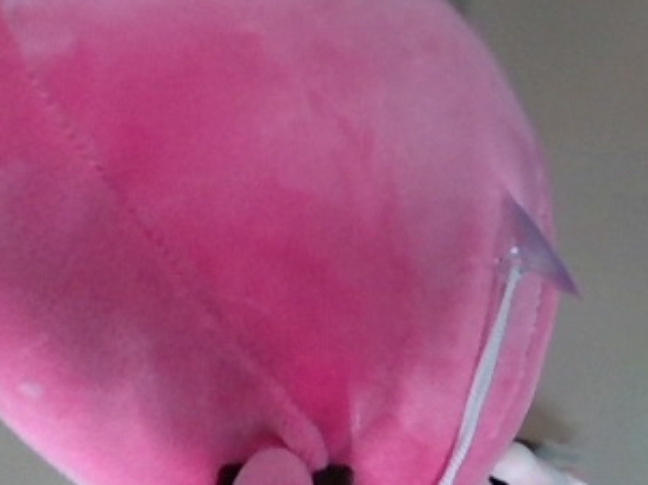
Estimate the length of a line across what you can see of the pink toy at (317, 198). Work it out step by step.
Physical span: about 12.7 cm
Opposite edges: (23, 436), (489, 61)
Apparent span = sqrt((489 - 23)^2 + (436 - 61)^2) = 598 px
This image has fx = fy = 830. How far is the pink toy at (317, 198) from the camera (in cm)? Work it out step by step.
Depth = focal length * physical span / apparent span = 830 * 12.7 / 598 = 17.6 cm
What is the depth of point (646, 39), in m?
0.366
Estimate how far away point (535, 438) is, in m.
0.703
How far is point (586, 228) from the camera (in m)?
0.471
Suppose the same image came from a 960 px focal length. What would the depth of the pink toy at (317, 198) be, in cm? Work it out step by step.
Depth = focal length * physical span / apparent span = 960 * 12.7 / 598 = 20.4 cm
